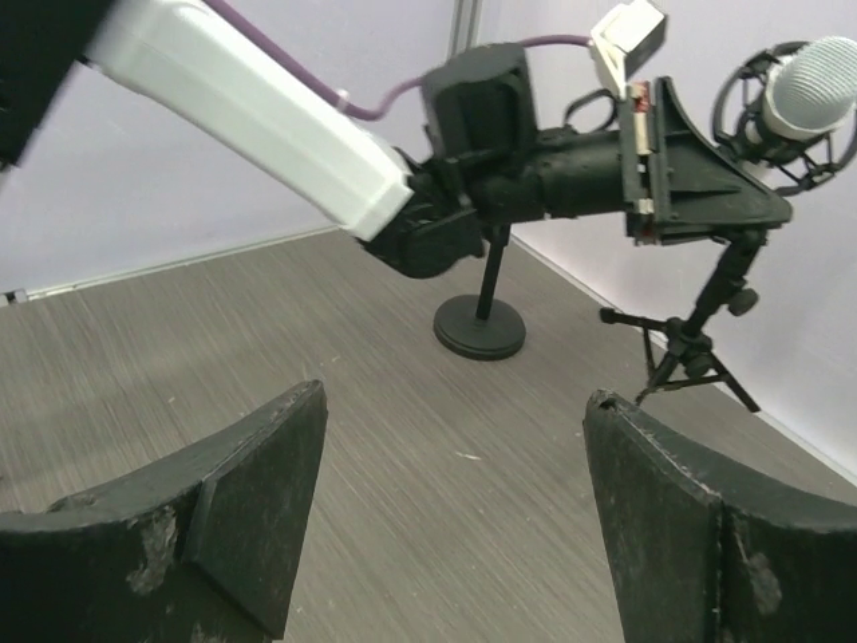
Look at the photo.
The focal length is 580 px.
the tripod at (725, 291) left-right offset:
Right: 0.190 meters
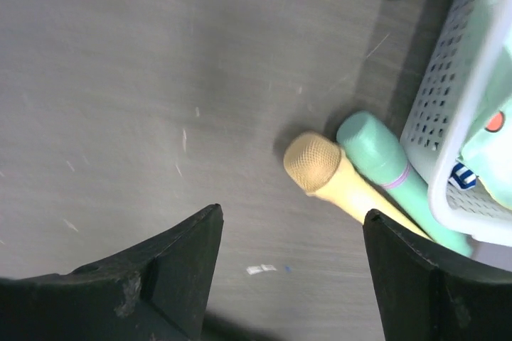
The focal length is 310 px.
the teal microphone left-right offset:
Right: 0.062 meters
